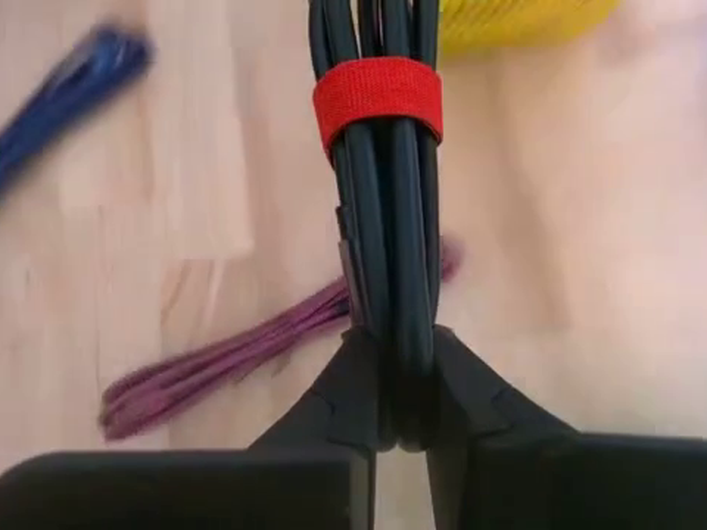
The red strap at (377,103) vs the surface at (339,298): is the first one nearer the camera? yes
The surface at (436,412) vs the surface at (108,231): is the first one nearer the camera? yes
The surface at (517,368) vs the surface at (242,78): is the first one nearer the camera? yes
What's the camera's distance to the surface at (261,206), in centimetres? It's about 23.4 centimeters away.
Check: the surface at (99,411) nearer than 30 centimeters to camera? yes
